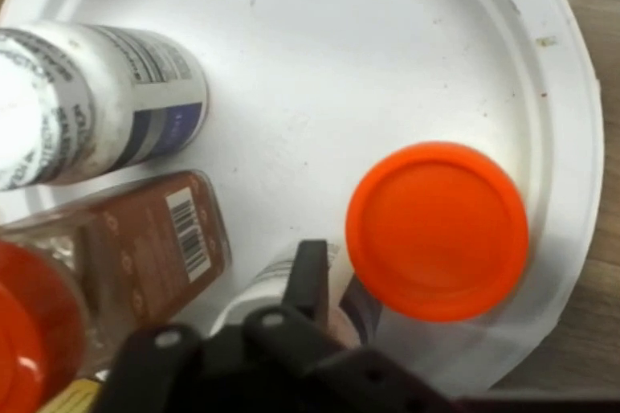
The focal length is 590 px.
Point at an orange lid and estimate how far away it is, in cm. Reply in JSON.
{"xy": [438, 226], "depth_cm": 16.5}
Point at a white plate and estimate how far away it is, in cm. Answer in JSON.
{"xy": [362, 3], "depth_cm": 20.6}
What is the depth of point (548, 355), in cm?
22.5
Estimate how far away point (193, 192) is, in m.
0.213
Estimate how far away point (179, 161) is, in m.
0.228
